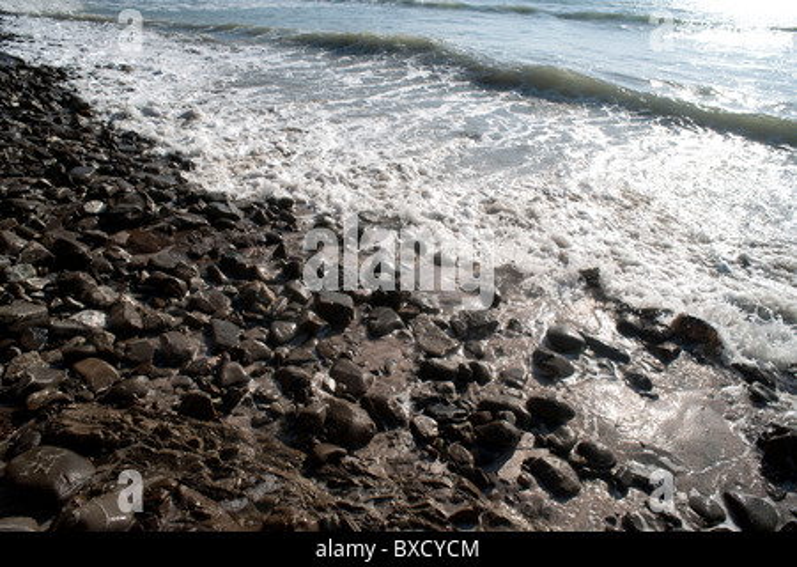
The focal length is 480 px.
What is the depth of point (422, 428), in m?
2.430
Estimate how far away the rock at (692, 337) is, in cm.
323.8
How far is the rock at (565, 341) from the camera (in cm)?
312.1
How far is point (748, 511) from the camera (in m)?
2.197
